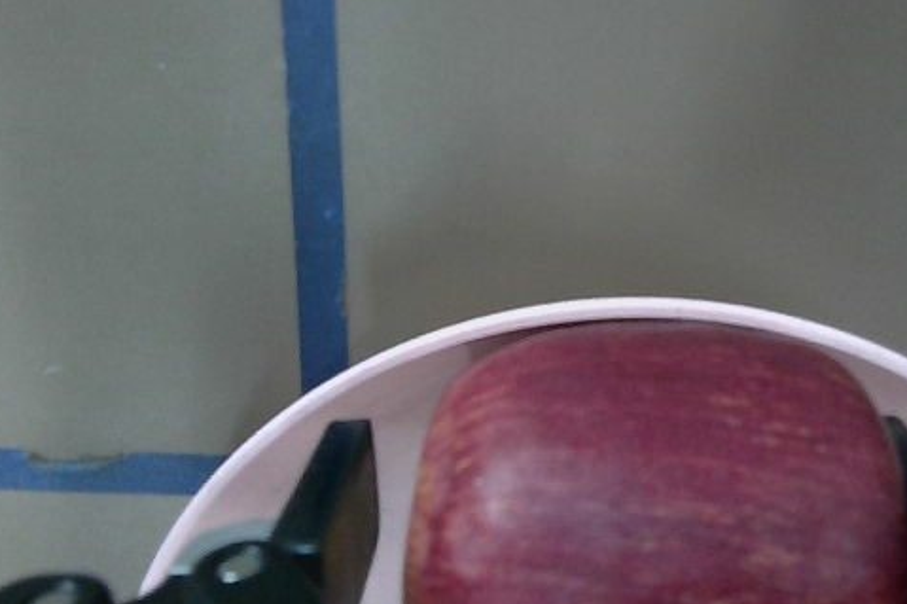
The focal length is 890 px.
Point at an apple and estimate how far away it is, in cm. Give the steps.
Position in the image: (659, 504)
Edges: (413, 507), (904, 507)
Size in pixels = 904 - 413 = 491 px
Real size ≈ 6.2 cm
Distance = focal length × real size / size in pixels = 890 × 6.2 / 491 = 11.2 cm
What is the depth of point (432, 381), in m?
0.15
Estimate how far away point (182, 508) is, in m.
0.18
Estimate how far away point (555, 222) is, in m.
0.17
